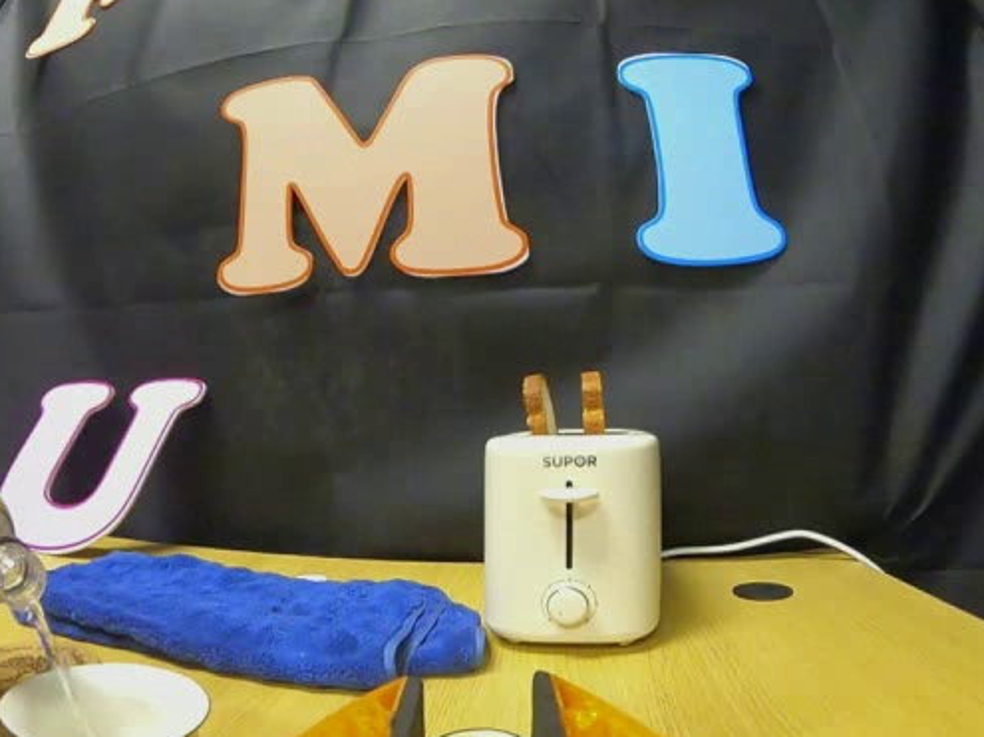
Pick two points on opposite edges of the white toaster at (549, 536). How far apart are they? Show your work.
Physical size ≈ 12.4 cm
Endpoints: (486, 536), (658, 536)
Apparent size = 658 - 486 = 172 px
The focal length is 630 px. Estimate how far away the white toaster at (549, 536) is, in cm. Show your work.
Depth = focal length * physical size / apparent size = 630 * 12.4 / 172 = 45.4 cm
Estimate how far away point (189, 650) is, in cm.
37.7
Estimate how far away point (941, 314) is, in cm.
58.0
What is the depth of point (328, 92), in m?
0.712
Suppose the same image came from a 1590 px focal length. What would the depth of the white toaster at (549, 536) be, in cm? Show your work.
Depth = focal length * physical size / apparent size = 1590 * 12.4 / 172 = 114.6 cm
